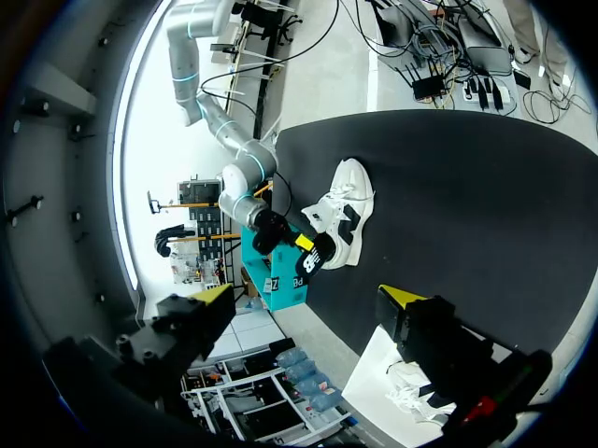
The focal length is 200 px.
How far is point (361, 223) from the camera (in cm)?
47.3
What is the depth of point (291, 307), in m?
2.609
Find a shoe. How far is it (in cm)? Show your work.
Position in the image: (341, 212)
Opposite edges: (312, 226), (373, 204)
Size in pixels = √((373 - 312)² + (226 - 204)²) = 65 px
Physical size ≈ 15.5 cm
Depth = focal length · physical size / size in pixels = 200 · 15.5 / 65 = 47.7 cm
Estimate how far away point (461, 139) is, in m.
0.253
